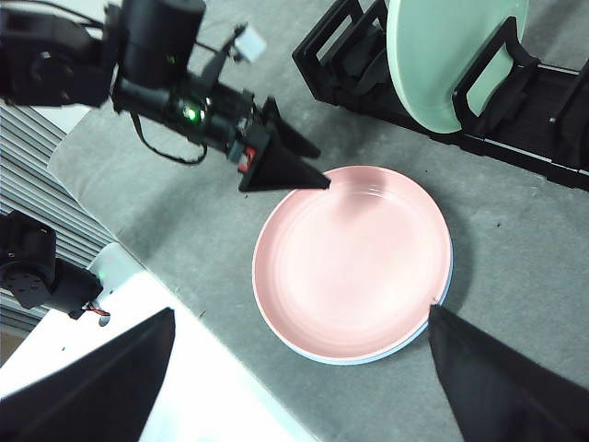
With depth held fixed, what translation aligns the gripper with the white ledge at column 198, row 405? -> 10.9 centimetres left and 26.7 centimetres down, roughly.
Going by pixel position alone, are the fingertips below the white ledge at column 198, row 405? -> No.
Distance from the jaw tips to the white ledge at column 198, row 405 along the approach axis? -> 23.2 centimetres in the pointing direction.
